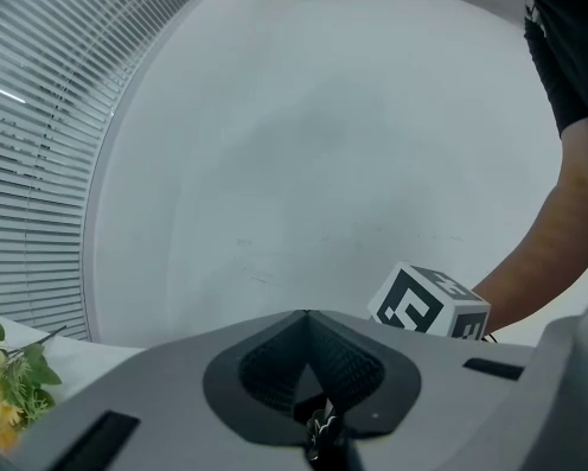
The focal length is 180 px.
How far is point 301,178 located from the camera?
0.50m

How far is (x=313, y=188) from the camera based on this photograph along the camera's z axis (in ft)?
1.62

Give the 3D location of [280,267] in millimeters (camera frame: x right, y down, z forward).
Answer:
(-41, 95, 526)

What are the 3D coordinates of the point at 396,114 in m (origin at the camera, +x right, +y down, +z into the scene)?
(0.306, -0.365, 0.418)

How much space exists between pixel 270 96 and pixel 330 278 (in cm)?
62.6

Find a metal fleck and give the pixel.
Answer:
(319, 430)

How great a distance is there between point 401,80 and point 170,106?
77.8cm

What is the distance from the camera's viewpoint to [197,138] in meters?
0.59

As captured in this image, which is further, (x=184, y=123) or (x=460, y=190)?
(x=184, y=123)

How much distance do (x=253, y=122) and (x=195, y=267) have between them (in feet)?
1.77

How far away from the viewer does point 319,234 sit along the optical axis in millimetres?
494

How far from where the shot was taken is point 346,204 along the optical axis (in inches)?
18.56

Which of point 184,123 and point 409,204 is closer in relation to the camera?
point 409,204

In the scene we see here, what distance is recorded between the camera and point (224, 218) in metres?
0.57

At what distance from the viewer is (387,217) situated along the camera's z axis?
1.459 ft

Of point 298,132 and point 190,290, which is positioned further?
point 190,290

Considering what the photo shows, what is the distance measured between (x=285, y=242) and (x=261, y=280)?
0.465ft

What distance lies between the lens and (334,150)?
472 mm
